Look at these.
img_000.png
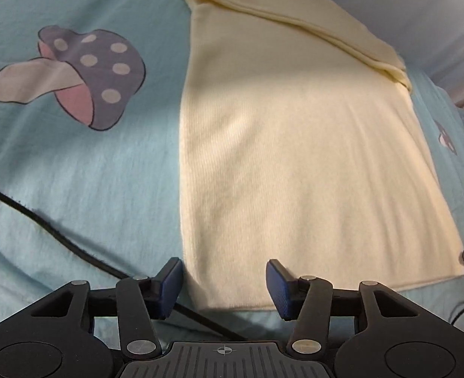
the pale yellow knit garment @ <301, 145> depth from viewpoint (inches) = 10
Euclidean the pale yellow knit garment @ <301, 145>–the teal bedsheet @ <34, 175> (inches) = 9
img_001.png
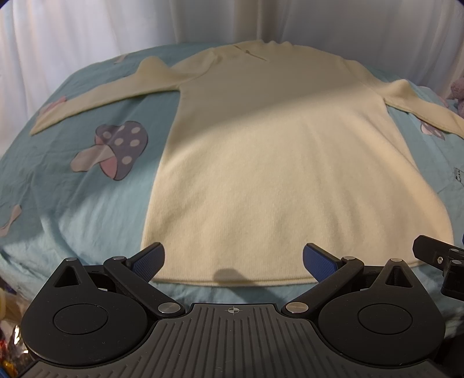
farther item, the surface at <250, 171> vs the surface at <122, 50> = surface at <122, 50>
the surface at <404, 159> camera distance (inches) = 10
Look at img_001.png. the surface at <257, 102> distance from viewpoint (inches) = 13
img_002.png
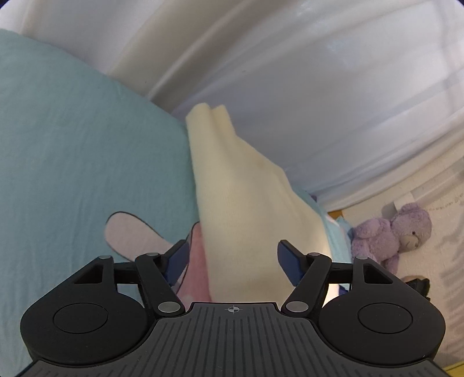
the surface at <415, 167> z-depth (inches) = 24
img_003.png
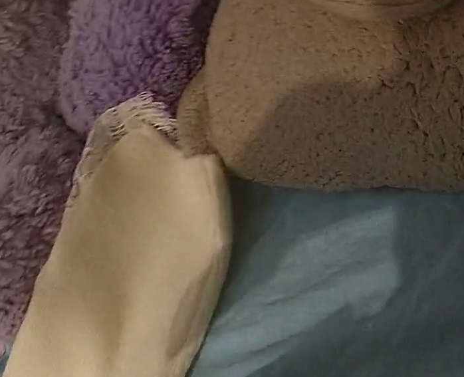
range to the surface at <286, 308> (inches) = 7
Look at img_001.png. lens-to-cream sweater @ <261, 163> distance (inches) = 10
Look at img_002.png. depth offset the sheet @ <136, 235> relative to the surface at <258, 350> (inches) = 5
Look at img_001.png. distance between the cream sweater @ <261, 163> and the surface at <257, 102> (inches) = 5
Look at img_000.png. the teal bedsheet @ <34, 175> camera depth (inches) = 6
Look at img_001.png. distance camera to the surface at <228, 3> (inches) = 17
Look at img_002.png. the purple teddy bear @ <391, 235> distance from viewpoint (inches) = 22
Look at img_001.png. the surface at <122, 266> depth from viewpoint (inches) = 3
